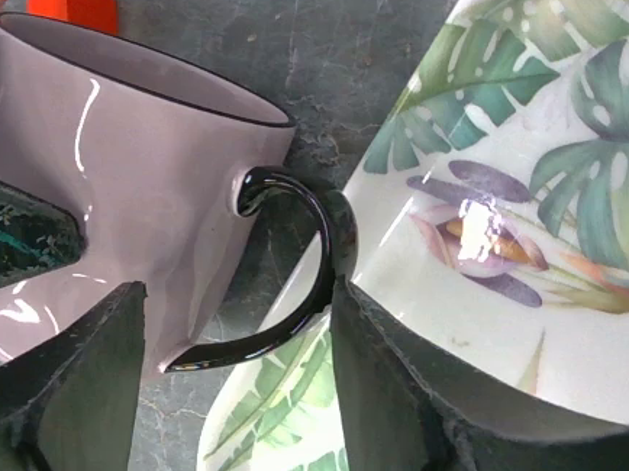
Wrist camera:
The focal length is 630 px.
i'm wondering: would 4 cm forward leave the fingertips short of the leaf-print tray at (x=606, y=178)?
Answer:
No.
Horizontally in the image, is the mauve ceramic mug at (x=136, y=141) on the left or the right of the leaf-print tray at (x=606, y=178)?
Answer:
Left.
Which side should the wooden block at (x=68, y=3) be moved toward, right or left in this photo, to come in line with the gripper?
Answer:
Right.
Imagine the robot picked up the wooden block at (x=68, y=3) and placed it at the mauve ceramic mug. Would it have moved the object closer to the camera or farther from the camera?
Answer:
Closer.
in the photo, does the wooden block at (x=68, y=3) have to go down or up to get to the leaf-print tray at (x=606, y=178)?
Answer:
Down.
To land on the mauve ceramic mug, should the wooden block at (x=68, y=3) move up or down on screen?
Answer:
Down.
